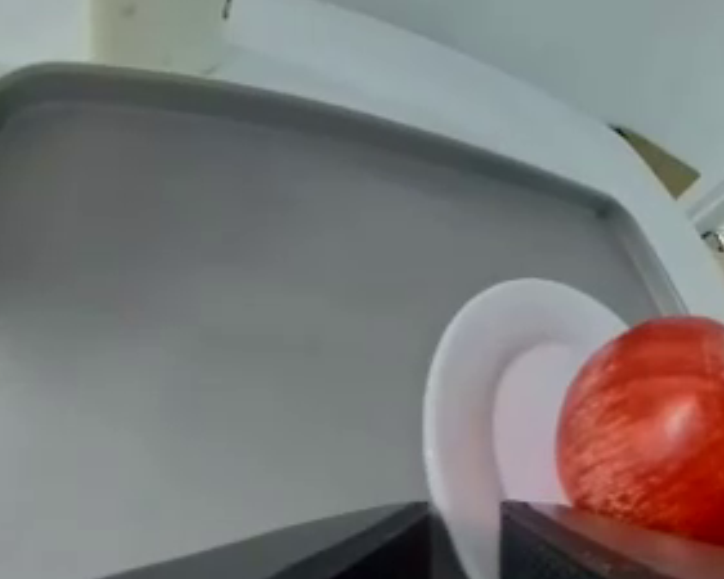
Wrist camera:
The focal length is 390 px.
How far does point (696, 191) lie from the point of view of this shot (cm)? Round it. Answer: 109 cm
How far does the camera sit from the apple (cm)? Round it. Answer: 8 cm
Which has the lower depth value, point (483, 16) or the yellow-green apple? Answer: not in frame
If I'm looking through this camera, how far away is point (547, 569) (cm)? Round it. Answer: 6 cm
